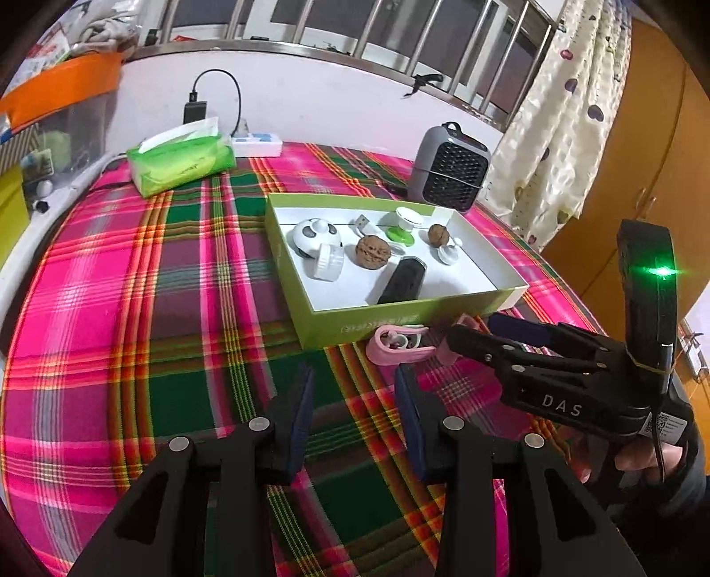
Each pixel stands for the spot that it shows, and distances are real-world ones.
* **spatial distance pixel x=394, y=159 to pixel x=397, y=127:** 8.7 cm.
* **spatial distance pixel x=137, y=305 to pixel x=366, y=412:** 17.1 cm.
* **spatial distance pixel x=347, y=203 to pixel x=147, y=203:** 22.8 cm.
